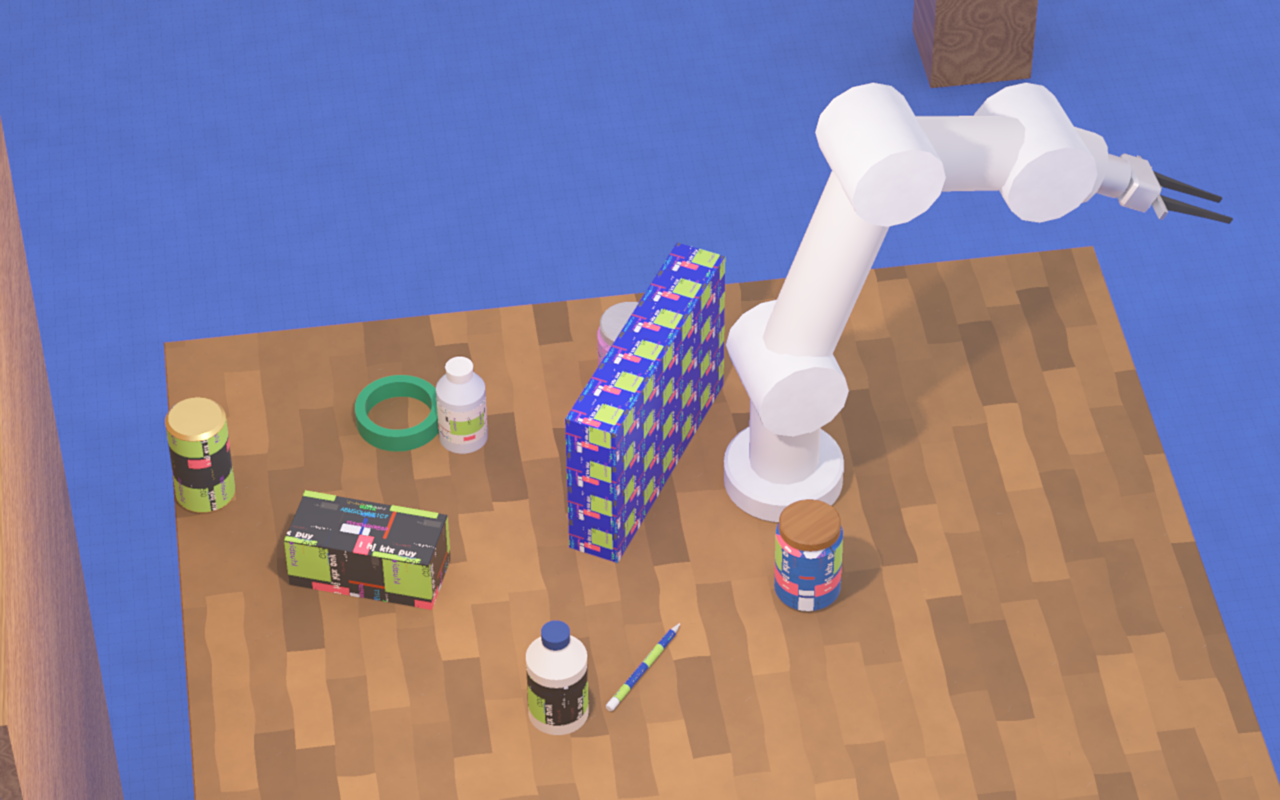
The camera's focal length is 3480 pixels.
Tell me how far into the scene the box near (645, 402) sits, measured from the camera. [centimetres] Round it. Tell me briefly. Around 371 cm.
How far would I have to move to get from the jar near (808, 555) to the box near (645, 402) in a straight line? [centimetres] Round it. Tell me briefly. approx 24 cm
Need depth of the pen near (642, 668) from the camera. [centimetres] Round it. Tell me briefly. I'd estimate 367 cm.
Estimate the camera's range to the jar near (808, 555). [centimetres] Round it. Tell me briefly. I'd estimate 367 cm.
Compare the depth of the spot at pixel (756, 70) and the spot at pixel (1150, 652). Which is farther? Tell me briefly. That's the spot at pixel (756, 70).
